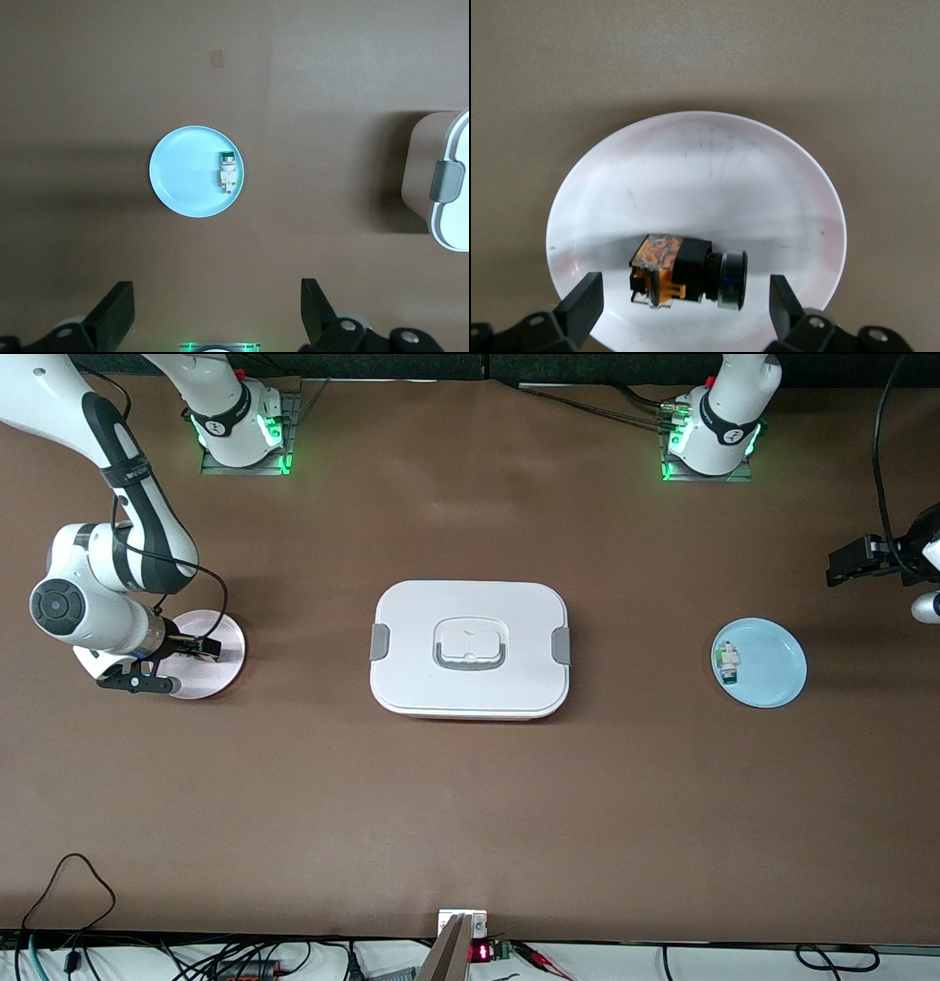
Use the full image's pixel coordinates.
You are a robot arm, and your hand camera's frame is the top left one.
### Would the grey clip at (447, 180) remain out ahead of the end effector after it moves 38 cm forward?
No

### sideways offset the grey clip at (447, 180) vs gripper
Right 32.8 cm

